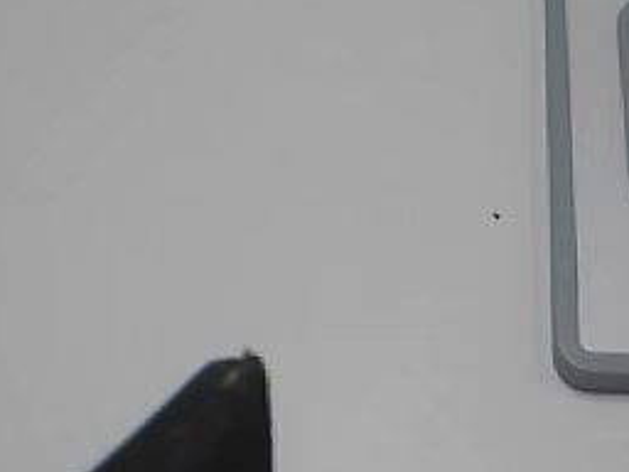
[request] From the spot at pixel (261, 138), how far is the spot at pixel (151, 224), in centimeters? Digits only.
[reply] 5.0
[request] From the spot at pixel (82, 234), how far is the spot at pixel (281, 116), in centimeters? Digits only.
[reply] 8.0
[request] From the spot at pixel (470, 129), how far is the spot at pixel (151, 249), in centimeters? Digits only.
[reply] 11.9
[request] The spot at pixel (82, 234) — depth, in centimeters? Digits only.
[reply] 42.0
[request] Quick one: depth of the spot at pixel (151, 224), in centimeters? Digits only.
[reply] 42.1
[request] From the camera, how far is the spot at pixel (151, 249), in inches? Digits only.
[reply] 16.3
